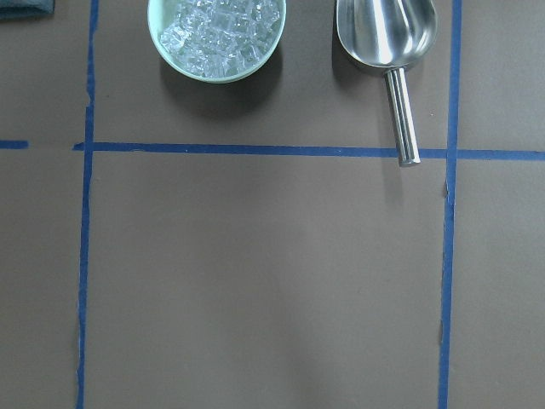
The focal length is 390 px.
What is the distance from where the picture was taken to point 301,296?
16.93 inches

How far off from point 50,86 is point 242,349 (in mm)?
368

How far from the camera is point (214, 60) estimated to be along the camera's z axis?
399mm

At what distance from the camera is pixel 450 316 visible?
42.0 centimetres

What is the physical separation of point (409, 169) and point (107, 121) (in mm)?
338

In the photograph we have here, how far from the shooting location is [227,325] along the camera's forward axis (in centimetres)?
43.5

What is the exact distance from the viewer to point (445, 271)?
0.420m

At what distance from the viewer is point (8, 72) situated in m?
0.451

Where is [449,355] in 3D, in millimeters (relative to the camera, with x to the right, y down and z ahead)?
(188, 163, 420)

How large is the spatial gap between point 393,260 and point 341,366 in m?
0.129

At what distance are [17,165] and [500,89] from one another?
21.29 inches

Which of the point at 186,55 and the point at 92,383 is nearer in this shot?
the point at 186,55

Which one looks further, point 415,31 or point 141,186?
point 141,186

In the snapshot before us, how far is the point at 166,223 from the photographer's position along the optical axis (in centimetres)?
44.0

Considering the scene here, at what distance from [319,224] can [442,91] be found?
193mm

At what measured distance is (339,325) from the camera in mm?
427

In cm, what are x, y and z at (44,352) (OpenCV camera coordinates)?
(-26.2, 17.1, 44.9)

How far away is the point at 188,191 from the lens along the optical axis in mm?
438

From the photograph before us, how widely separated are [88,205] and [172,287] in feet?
0.435

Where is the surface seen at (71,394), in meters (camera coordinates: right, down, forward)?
(-0.230, 0.218, 0.447)
